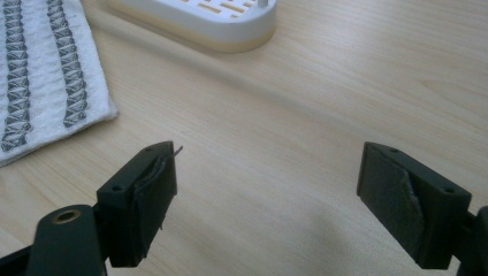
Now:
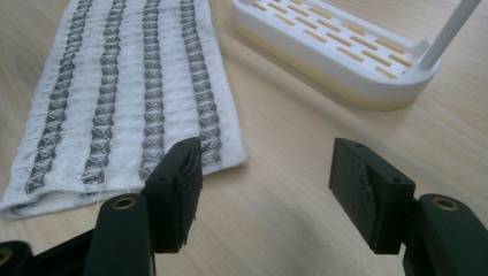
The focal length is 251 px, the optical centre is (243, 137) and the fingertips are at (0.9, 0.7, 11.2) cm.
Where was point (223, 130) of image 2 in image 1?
[89, 92]
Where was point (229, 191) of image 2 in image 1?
[99, 145]
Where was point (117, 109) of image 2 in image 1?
out of view
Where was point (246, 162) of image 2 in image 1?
[114, 116]
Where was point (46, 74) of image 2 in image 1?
out of view
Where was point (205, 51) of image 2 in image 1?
[72, 26]
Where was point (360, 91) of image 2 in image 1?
[216, 36]
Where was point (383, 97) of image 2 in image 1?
[235, 37]
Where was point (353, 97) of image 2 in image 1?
[214, 44]
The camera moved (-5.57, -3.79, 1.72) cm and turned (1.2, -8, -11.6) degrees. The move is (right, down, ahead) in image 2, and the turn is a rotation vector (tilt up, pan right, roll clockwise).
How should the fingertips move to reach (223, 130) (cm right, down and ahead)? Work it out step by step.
Match in image 1: (89, 92)
Lens distortion: small
Without the rotation = (89, 92) rotated by (-1.2, 8, 11.6) degrees = (145, 76)
Parallax in x = 145 - 223 = -78 px
Pixels from centre = 145 - 243 = -98 px
Depth = (focal length * move right - pixels from centre * move ahead) / parallax = (251 * (-5.57) - (-98) * 1.72) / (-78) = (-1398.07 - (-168.56)) / (-78) = -1229.51 / (-78) = 15.8 cm
Right of the camera = (x - centre x) * depth / focal length = (223 - 243) * 15.8 / 251 = -1.3 cm
Down from the camera = (y - centre y) * depth / focal length = (130 - 137) * 15.8 / 251 = -0.4 cm
Offset = (right, down, depth) - fingertips = (-1.3, -0.4, 15.8) - (0.9, 0.7, 11.2) = (-2.2, -1.1, 4.6) cm
Between the fingers? no
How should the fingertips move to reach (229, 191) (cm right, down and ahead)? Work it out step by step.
Match in image 1: (99, 145)
Lens distortion: small
Without the rotation = (99, 145) rotated by (-1.2, 8, 11.6) degrees = (143, 126)
Parallax in x = 143 - 229 = -86 px
Pixels from centre = 143 - 243 = -100 px
Depth = (focal length * move right - pixels from centre * move ahead) / parallax = (251 * (-5.57) - (-100) * 1.72) / (-86) = (-1398.07 - (-172)) / (-86) = -1226.07 / (-86) = 14.3 cm
Right of the camera = (x - centre x) * depth / focal length = (229 - 243) * 14.3 / 251 = -0.8 cm
Down from the camera = (y - centre y) * depth / focal length = (191 - 137) * 14.3 / 251 = 3.1 cm
Offset = (right, down, depth) - fingertips = (-0.8, 3.1, 14.3) - (0.9, 0.7, 11.2) = (-1.7, 2.4, 3.1) cm
Between the fingers? no
